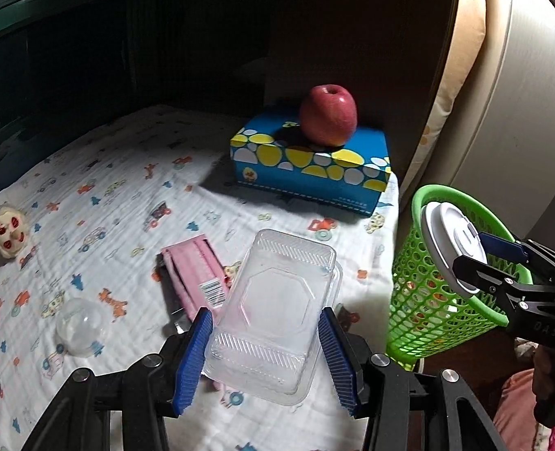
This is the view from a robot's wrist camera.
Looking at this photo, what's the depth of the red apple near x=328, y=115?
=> 289 mm
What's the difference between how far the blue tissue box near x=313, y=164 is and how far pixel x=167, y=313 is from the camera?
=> 89 mm
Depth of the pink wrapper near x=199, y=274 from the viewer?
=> 256 mm
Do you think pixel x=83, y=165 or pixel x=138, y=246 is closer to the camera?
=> pixel x=138, y=246
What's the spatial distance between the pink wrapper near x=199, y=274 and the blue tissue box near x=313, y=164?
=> 200 mm
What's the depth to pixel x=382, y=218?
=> 356 mm
